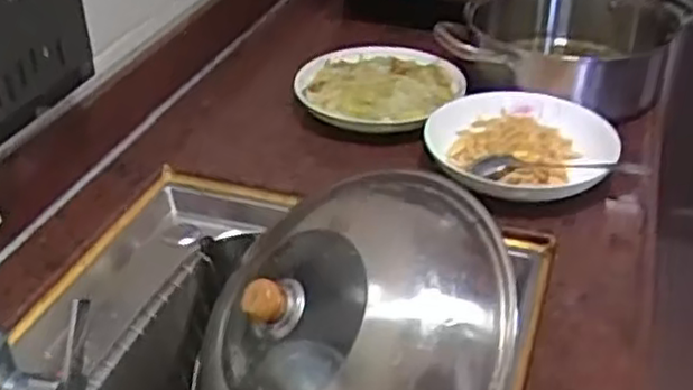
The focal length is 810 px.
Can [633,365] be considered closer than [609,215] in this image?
Yes

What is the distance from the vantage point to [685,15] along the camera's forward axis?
3.406 ft

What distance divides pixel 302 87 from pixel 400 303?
1.261 ft

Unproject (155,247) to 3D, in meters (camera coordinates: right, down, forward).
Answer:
(-0.211, 0.057, 0.892)

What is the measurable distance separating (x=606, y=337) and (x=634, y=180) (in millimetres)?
210

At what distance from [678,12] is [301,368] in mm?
647

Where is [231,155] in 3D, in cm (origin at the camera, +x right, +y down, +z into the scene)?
(-13.6, -4.7, 96.1)

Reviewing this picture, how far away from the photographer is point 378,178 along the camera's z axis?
752mm

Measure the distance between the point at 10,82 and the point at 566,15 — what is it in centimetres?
72.3

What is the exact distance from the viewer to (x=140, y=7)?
1.074 m

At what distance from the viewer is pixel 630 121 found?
3.258 feet

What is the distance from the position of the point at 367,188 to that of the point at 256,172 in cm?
25.1

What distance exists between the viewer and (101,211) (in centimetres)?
85.5

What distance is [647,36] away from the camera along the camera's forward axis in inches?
38.95

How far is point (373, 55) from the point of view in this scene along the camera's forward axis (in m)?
1.053

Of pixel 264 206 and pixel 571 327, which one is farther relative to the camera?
pixel 264 206

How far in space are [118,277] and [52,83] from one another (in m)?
0.240

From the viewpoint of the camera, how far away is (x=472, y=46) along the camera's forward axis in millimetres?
954

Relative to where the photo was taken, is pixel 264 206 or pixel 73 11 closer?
pixel 73 11

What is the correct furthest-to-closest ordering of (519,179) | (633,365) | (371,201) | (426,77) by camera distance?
(426,77)
(519,179)
(371,201)
(633,365)

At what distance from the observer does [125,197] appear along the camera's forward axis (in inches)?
34.74

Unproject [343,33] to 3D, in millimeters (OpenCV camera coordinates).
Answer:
(-4, -240, 1203)

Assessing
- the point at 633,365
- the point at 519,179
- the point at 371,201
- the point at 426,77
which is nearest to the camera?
the point at 633,365
